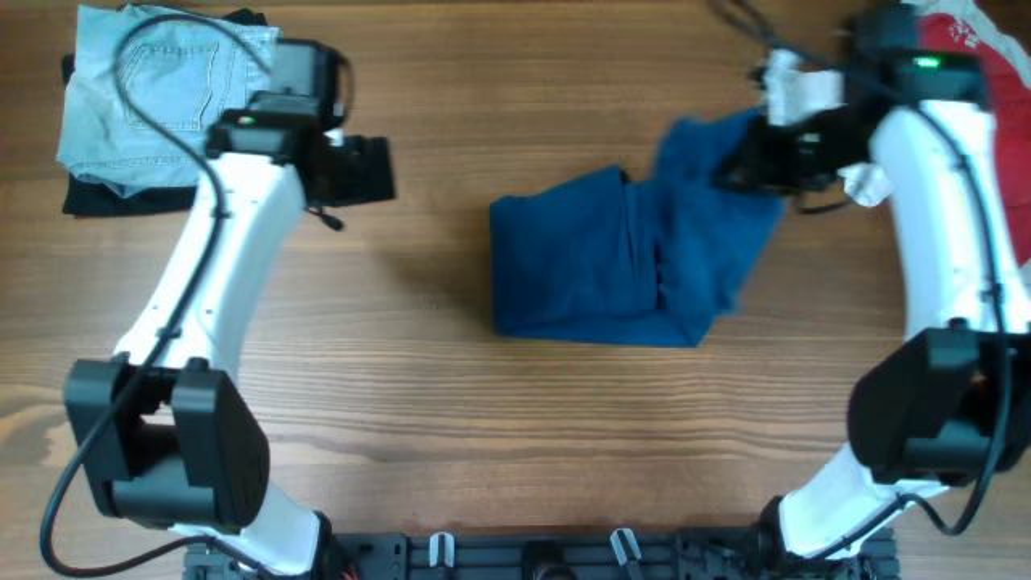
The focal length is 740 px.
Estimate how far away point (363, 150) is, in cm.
73.5
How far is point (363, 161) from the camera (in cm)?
73.5
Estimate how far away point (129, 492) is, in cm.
45.4
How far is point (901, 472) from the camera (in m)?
0.494
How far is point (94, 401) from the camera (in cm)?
42.0
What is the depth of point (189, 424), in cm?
42.3
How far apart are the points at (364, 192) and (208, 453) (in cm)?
36.2
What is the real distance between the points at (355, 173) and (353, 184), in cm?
1.1
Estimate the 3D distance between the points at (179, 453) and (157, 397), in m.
0.039
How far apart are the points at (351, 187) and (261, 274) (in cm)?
24.1
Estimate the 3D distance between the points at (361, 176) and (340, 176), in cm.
4.4
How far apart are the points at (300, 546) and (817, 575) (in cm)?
48.0
